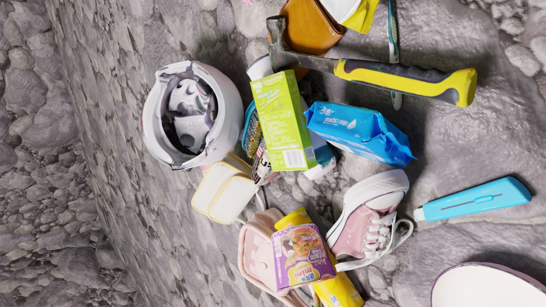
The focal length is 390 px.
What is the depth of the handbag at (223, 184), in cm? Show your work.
Edges: (247, 163), (211, 220)
Real size across the view ≈ 15.5 cm
Apparent size = √((247 − 211)² + (220 − 163)²) = 67 px
Distance = focal length × real size ÷ apparent size = 390 × 15.5 ÷ 67 = 90.2 cm
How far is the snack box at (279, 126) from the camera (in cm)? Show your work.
Edges: (271, 74), (295, 170)
Real size across the view ≈ 15.9 cm
Apparent size = √((295 − 271)² + (170 − 74)²) = 99 px
Distance = focal length × real size ÷ apparent size = 390 × 15.9 ÷ 99 = 62.6 cm
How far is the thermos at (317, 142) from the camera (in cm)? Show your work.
Edges: (258, 57), (324, 174)
Real size across the view ≈ 23.3 cm
Apparent size = √((324 − 258)² + (174 − 57)²) = 134 px
Distance = focal length × real size ÷ apparent size = 390 × 23.3 ÷ 134 = 67.8 cm
